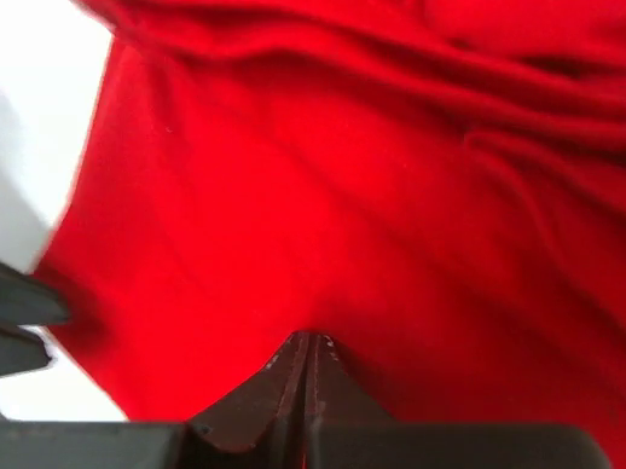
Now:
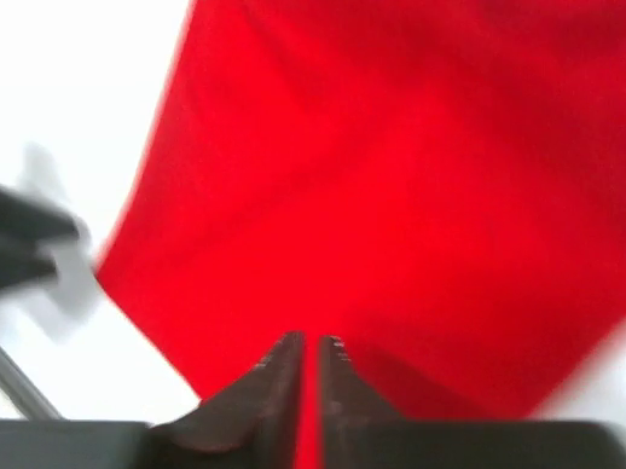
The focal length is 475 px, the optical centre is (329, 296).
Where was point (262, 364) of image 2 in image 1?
on the gripper
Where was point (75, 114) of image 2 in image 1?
out of view
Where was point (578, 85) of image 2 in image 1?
out of view
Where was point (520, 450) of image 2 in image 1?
on the gripper
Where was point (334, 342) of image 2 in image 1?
on the gripper
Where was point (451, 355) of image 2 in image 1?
out of view
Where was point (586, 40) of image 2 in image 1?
out of view
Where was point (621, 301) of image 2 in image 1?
out of view
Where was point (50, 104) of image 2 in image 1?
out of view
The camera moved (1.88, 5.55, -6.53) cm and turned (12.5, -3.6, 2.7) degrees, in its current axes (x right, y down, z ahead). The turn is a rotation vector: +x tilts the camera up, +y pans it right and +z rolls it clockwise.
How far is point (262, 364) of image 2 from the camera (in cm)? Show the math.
Same point in image 1: it moves with the camera, so can't triangulate
Depth ≈ 11.6 cm
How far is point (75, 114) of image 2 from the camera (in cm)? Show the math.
Same point in image 1: out of view, so can't triangulate
Depth ≈ 28.6 cm
